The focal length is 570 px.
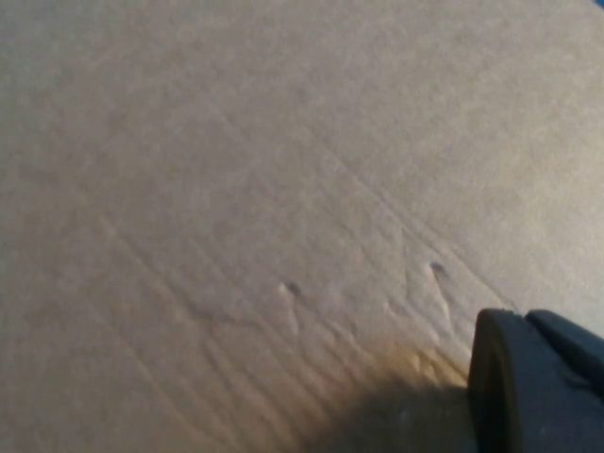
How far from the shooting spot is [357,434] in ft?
0.327

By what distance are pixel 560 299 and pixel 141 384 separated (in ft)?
0.286

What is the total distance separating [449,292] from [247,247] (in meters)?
0.043

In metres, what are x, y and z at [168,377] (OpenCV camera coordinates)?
(-0.023, 0.025, 0.099)

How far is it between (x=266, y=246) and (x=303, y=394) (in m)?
0.031

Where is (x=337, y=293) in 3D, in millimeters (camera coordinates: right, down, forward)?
(7, 12, 114)

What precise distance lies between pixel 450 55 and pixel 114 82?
0.301 ft

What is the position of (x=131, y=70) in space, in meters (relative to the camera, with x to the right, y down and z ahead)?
(-0.041, -0.038, 0.137)

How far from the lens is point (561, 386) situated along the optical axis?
0.087 meters

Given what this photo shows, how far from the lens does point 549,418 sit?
79mm

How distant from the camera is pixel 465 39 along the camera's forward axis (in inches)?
6.68

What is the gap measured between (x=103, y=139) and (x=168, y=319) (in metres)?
0.045

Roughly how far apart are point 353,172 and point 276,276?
1.33 inches

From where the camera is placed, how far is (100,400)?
9.5 cm

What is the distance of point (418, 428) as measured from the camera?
0.102 metres

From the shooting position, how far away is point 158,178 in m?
0.121

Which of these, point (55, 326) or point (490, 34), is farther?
point (490, 34)

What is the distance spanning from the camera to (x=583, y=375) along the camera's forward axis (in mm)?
91

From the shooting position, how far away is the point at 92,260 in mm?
108

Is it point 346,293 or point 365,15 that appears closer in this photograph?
point 346,293

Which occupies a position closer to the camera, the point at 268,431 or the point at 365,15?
the point at 268,431
